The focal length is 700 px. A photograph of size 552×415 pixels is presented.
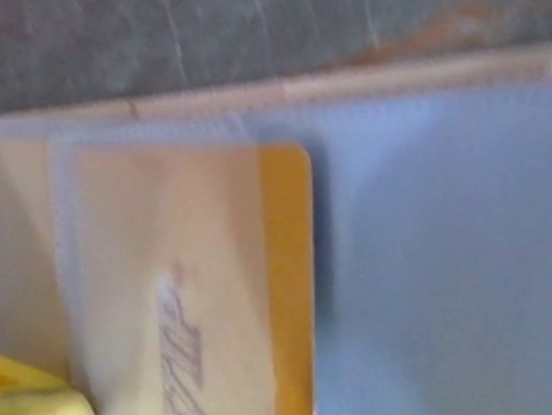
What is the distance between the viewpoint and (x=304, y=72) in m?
0.11

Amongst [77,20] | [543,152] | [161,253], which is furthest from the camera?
[77,20]

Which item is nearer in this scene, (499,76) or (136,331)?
(499,76)

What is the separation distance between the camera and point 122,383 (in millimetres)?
128

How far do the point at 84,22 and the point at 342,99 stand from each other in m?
0.06

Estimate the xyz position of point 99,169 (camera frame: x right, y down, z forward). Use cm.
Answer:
(-3.3, -0.7, 13.3)

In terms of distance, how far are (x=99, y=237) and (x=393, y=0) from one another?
69 millimetres

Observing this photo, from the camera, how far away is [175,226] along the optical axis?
0.12 m

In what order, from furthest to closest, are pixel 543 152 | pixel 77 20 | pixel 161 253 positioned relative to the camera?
pixel 77 20, pixel 161 253, pixel 543 152

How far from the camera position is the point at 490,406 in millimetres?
90

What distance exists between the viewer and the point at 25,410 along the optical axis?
4.75 inches

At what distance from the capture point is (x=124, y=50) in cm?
13.5

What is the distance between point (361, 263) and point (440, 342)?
1.5cm

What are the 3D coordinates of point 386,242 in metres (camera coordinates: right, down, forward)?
(0.015, 0.005, 0.097)

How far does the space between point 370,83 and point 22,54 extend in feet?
0.29

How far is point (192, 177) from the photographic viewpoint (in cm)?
11.6

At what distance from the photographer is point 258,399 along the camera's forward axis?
0.11m

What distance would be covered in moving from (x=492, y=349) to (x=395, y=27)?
0.151ft

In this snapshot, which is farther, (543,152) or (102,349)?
(102,349)

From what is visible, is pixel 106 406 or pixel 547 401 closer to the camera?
pixel 547 401

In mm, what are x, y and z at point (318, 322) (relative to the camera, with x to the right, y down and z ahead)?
(6, 17, 104)

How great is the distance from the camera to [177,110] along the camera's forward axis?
0.416 ft
